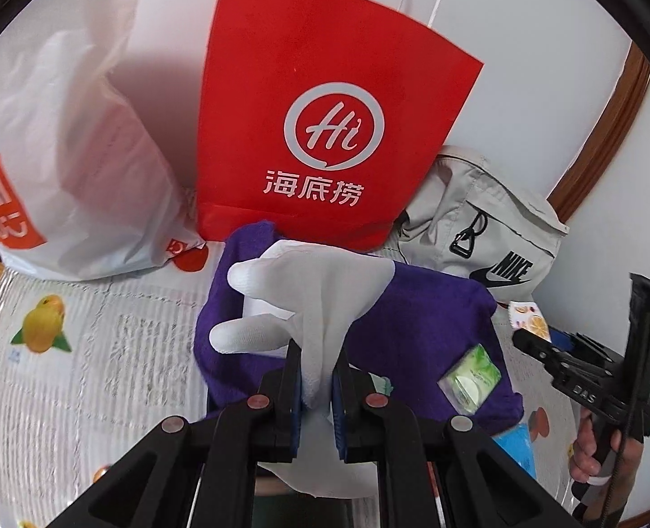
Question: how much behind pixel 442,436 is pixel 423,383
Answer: Just about 19.8 centimetres.

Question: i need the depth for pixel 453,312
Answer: 33.6 centimetres.

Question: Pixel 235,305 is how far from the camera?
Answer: That's 22.0 centimetres.

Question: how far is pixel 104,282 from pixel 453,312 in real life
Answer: The distance is about 41.4 centimetres.

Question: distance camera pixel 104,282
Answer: 21.2 centimetres, roughly.

